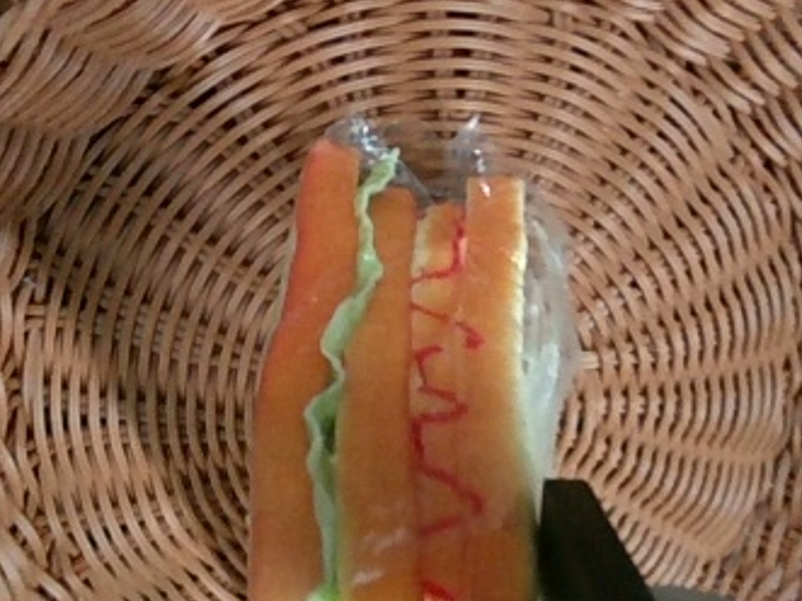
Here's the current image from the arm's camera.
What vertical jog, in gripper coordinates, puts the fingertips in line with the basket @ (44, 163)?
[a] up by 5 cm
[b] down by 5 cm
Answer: a
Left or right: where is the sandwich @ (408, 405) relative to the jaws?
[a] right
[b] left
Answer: a
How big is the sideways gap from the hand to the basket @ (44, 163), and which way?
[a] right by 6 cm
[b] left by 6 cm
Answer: b
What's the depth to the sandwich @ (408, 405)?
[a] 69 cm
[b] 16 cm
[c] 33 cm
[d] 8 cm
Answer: b
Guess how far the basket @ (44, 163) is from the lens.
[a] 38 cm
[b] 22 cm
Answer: b
